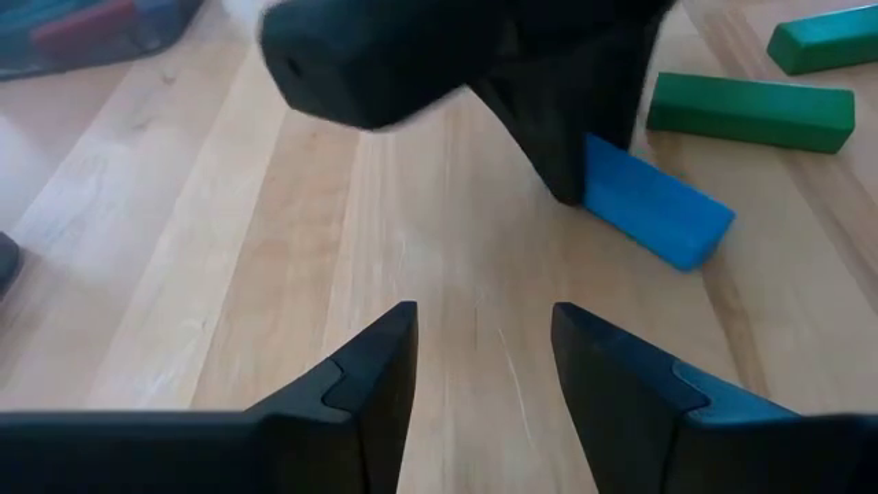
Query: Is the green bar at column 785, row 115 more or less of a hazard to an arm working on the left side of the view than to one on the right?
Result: less
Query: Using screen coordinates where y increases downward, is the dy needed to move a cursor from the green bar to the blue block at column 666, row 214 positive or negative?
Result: positive
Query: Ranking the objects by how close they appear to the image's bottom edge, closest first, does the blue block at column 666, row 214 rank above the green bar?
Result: yes
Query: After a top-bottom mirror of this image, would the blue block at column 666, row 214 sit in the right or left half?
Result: right
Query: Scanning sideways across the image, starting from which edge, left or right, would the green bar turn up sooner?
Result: right
